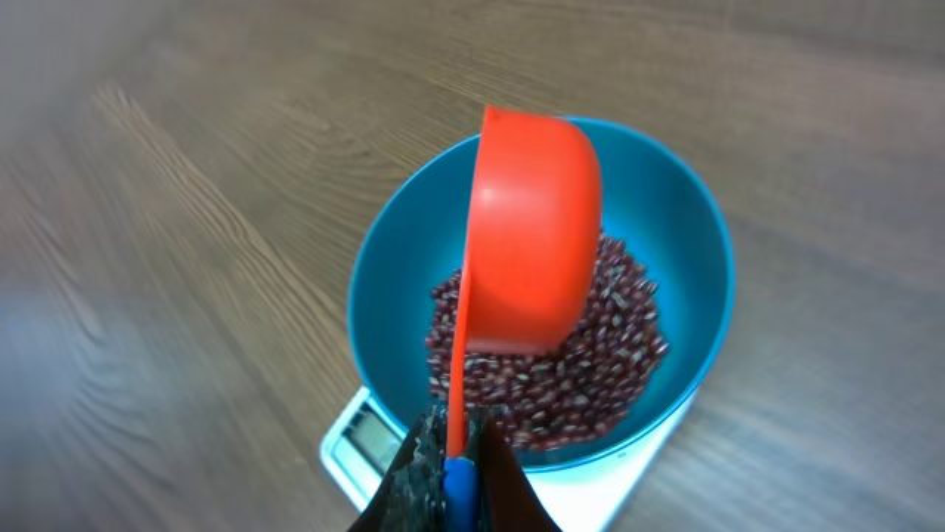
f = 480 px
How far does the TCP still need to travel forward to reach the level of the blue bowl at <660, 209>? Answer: 5.9 in
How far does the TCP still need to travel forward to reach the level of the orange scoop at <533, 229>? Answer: 0.5 in
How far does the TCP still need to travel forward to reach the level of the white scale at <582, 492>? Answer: 3.6 in
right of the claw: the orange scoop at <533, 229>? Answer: Yes
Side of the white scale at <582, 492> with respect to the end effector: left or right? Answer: Right
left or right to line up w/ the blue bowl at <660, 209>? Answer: Right
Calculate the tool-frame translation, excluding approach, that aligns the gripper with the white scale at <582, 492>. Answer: Right by 2.1 in and down by 4.9 in
